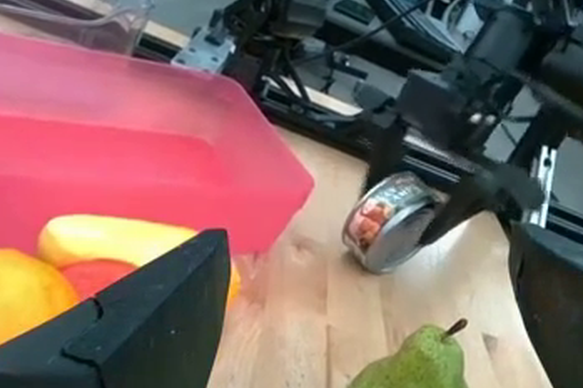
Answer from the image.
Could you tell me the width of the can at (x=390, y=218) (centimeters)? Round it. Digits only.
8
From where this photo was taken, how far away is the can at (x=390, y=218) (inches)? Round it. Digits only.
17
